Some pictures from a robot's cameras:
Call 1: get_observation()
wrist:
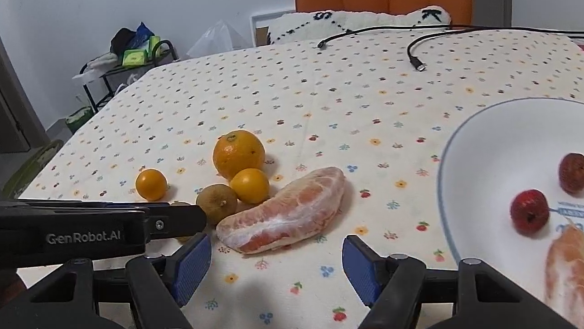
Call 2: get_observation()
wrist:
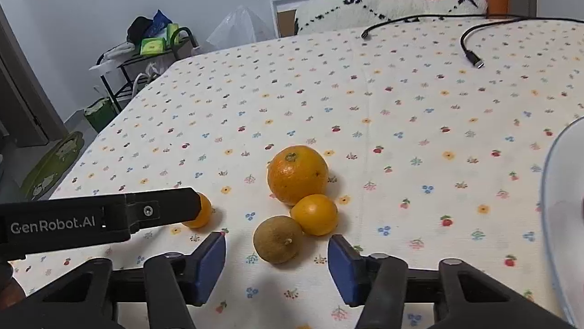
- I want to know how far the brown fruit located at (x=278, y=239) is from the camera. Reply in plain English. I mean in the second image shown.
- 7.0 inches, roughly.
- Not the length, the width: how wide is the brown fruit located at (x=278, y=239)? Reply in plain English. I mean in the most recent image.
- 1.1 inches or so.
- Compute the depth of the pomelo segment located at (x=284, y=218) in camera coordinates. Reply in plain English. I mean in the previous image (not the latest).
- 7.5 inches or so.
